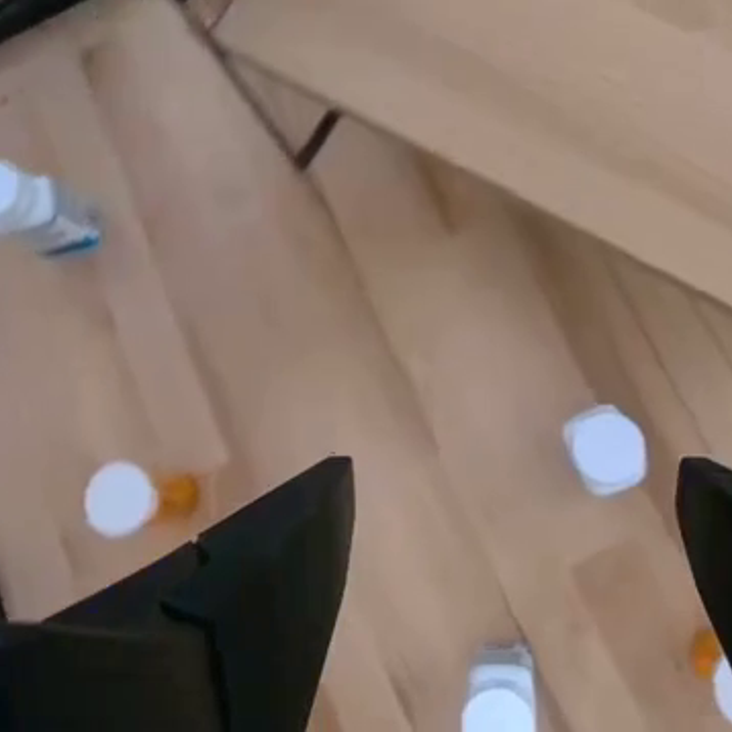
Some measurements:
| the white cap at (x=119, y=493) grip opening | 4 centimetres |
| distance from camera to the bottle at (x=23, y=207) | 44 centimetres |
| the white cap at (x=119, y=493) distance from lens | 40 centimetres |
